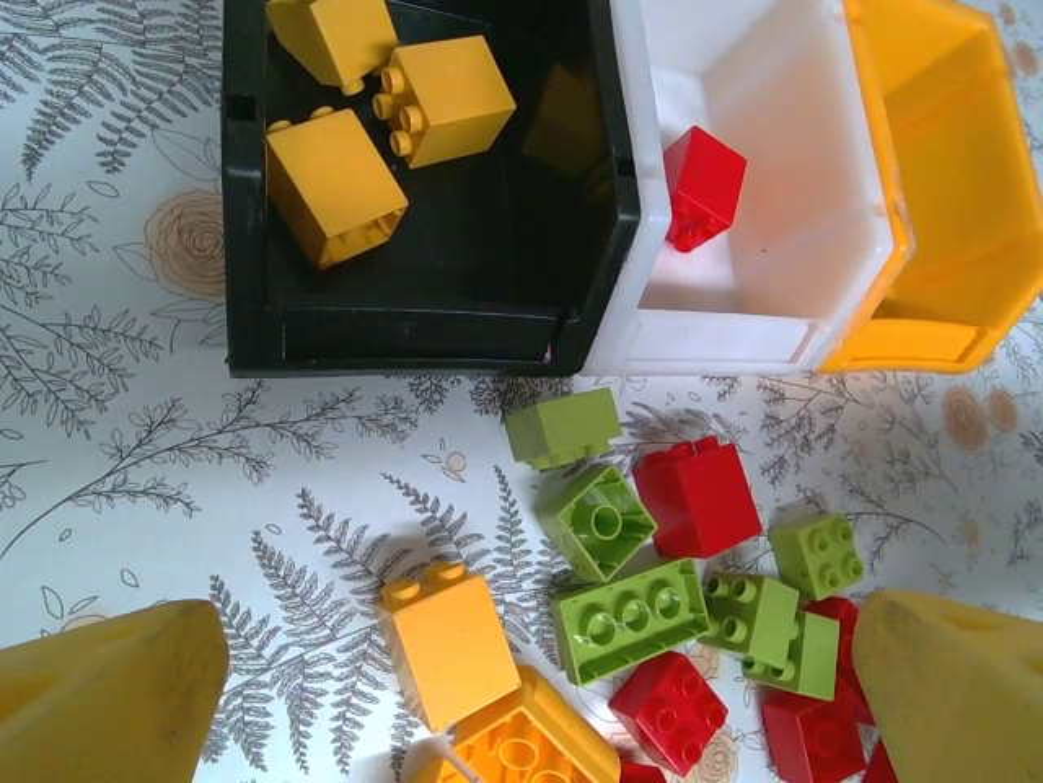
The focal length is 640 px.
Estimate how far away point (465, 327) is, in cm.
21.0
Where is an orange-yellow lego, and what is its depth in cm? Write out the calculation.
Location: (444, 98)
Endpoints: (377, 115), (505, 83)
Size in pixels = √((505 − 377)² + (115 − 83)²) = 132 px
True size ≈ 5.1 cm
Distance = focal length × true size / size in pixels = 640 × 5.1 / 132 = 24.7 cm
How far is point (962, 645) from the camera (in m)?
0.072
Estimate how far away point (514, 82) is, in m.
0.262
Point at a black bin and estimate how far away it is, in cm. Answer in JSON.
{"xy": [494, 276], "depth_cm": 26.1}
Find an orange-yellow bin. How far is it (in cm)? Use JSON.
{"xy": [957, 284], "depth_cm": 33.8}
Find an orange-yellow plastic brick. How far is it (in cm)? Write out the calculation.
Location: (440, 620)
Endpoints: (423, 575), (470, 712)
Size in pixels = √((470 − 423)² + (712 − 575)²) = 145 px
True size ≈ 4.4 cm
Distance = focal length × true size / size in pixels = 640 × 4.4 / 145 = 19.4 cm
